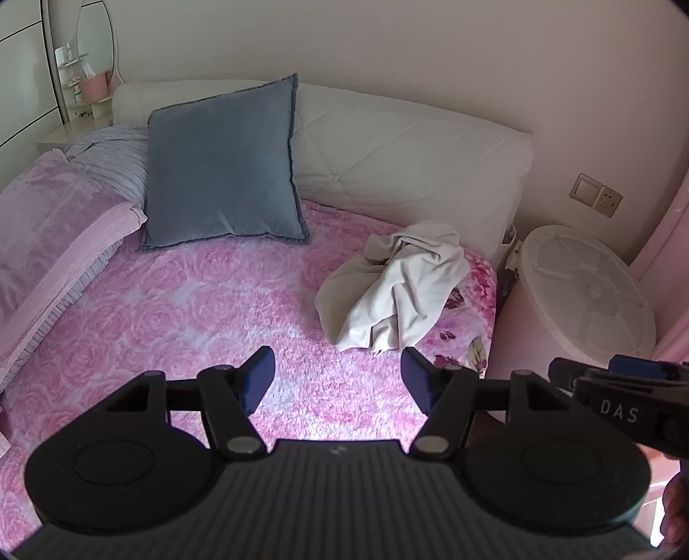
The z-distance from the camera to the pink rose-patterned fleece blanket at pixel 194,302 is 62 centimeters.
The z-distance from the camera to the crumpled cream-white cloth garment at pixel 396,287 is 49 centimeters.
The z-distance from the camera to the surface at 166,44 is 82 centimeters.
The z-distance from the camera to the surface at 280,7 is 66 centimeters.
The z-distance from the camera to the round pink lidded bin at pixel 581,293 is 62 centimeters.
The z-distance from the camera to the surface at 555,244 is 74 centimeters.
